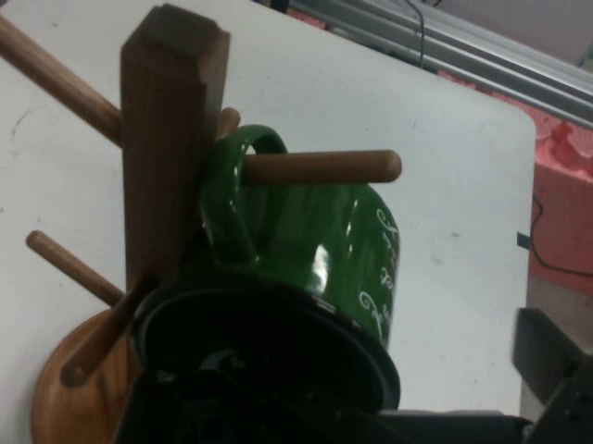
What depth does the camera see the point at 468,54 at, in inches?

About 35.8 in from the camera.

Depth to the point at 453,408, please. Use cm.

About 45.9 cm.

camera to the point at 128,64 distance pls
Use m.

The camera is 0.144 m from the point at 128,64.

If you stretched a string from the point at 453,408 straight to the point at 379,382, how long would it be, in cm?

I get 32.2 cm.

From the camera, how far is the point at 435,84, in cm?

That's 70.8 cm.

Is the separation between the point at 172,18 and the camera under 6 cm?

nope

